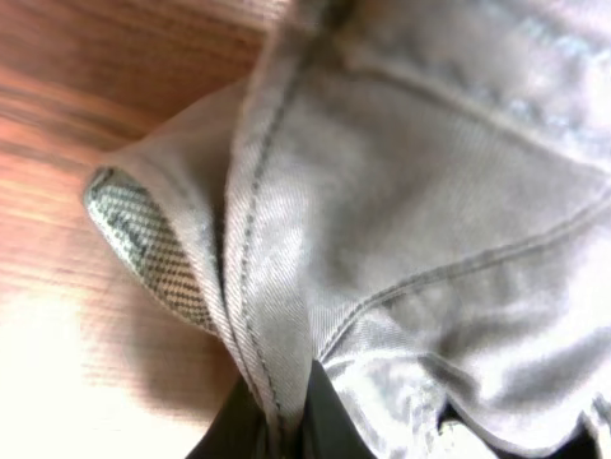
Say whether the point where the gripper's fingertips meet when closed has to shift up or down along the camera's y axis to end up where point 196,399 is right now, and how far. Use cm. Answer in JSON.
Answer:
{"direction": "down", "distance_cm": 2.7}

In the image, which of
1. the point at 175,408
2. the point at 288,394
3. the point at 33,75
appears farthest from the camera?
the point at 175,408

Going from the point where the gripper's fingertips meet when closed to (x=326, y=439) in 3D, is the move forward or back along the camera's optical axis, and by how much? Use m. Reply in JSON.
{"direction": "back", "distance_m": 0.035}

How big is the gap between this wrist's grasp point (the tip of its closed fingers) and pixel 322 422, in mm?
32

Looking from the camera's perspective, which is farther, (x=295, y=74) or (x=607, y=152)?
(x=607, y=152)

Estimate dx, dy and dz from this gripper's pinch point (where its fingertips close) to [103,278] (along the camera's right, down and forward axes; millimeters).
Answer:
(-54, -19, 25)

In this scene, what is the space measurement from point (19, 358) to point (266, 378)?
3.43 inches

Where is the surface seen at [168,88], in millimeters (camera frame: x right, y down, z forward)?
(-37, -38, 110)

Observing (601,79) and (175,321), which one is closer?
(175,321)

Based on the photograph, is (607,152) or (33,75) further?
(607,152)

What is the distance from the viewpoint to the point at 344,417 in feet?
0.217

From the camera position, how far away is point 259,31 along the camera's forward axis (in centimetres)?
11.4

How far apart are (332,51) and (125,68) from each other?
0.059 meters

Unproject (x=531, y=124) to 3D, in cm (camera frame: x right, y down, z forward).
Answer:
(8.3, -3.9, 15.5)

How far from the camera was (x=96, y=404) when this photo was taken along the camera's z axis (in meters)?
0.132

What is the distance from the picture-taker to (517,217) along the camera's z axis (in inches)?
6.28

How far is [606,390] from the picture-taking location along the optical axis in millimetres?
206

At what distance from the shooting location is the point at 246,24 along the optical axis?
0.112 metres

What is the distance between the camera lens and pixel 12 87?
96mm

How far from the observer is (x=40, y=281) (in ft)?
0.370

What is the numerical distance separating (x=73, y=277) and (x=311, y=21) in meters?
0.101

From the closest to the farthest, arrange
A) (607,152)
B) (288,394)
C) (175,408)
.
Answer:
1. (288,394)
2. (175,408)
3. (607,152)

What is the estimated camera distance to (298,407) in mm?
73

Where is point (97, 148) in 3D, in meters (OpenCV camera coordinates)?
(-0.056, -0.022, 0.108)

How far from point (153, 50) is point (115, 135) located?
0.025 m

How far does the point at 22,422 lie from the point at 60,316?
39 mm

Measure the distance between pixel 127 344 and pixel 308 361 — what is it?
7.1cm
